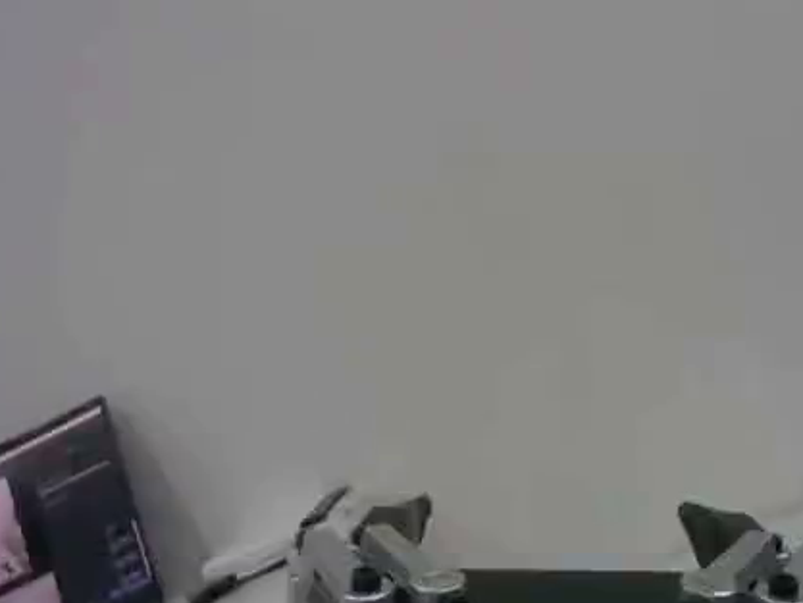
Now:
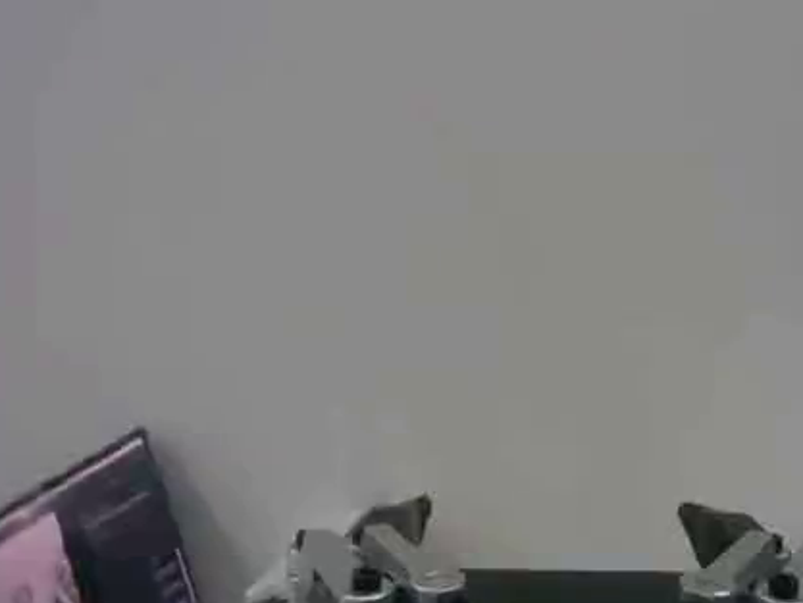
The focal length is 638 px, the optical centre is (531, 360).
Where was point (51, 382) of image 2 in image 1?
[8, 344]
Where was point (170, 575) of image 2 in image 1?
[125, 545]
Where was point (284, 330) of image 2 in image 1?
[255, 310]
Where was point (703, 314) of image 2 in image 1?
[670, 327]
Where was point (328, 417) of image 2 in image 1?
[295, 399]
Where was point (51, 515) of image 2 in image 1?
[2, 479]
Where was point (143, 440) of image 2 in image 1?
[103, 408]
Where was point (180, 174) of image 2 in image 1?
[156, 144]
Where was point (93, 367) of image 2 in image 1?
[55, 332]
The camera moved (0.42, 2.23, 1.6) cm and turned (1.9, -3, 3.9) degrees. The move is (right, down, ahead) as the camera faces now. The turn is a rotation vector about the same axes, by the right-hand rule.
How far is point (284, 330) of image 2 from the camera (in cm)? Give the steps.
Match in image 1: (255, 310)
Lens distortion: small
Without the rotation = (255, 310) rotated by (-1.9, 3, -3.9) degrees = (292, 349)
Disparity in y = 349 - 330 = 19 px
Pixels from centre = 349 - 360 = -11 px
Depth = (focal length · move down - pixels from centre · move ahead) / disparity = (638 · 2.23 - (-11) · 1.6) / 19 = (1422.74 - (-17.6)) / 19 = 1440.34 / 19 = 75.8 cm
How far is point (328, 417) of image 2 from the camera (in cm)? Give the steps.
Match in image 1: (295, 399)
Lens distortion: small
Without the rotation = (295, 399) rotated by (-1.9, 3, -3.9) degrees = (335, 434)
Disparity in y = 434 - 417 = 17 px
Pixels from centre = 434 - 360 = 74 px
Depth = (focal length · move down - pixels from centre · move ahead) / disparity = (638 · 2.23 - 74 · 1.6) / 17 = (1422.74 - 118.4) / 17 = 1304.34 / 17 = 76.7 cm
